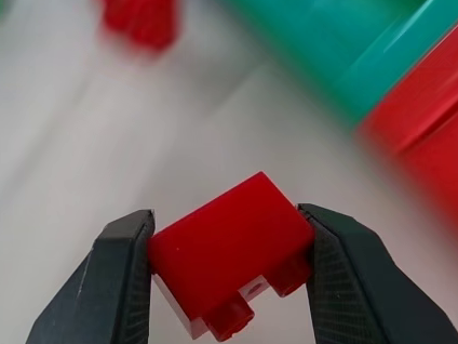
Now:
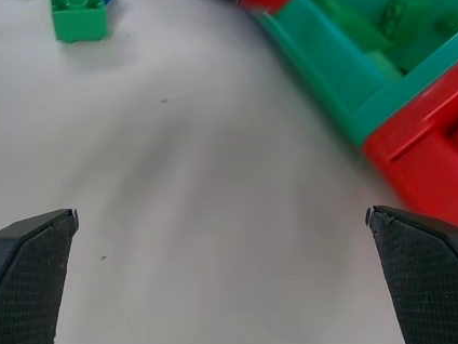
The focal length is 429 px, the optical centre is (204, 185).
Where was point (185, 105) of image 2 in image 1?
[110, 94]
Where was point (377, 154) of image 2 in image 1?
[385, 135]
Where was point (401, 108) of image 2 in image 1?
[414, 63]
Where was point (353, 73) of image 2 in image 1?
[335, 20]
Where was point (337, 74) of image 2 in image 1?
[312, 25]
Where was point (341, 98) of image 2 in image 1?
[322, 59]
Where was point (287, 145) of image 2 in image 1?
[255, 133]
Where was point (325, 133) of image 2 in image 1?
[305, 110]
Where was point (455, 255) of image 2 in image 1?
on the gripper
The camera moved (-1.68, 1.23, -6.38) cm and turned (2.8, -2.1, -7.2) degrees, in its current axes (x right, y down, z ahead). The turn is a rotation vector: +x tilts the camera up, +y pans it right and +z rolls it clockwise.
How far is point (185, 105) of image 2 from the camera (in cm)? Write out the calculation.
Match in image 1: (110, 94)
Lens distortion: small
With the camera's turn undone = (110, 94) rotated by (-2.8, 2.1, 7.2) degrees = (138, 106)
Disparity in x = 138 - 185 = -47 px
Pixels from centre = 138 - 204 = -66 px
Depth = (focal length * move right - pixels from centre * move ahead) / disparity = (429 * (-1.68) - (-66) * (-6.38)) / (-47) = (-720.72 - 421.08) / (-47) = -1141.8 / (-47) = 24.3 cm
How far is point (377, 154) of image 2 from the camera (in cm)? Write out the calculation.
Match in image 1: (385, 135)
Lens distortion: small
With the camera's turn undone = (385, 135) rotated by (-2.8, 2.1, 7.2) degrees = (407, 180)
Disparity in x = 407 - 377 = 30 px
Pixels from centre = 407 - 204 = 203 px
Depth = (focal length * move right - pixels from centre * move ahead) / disparity = (429 * (-1.68) - 203 * (-6.38)) / 30 = (-720.72 - (-1295.14)) / 30 = 574.42 / 30 = 19.1 cm
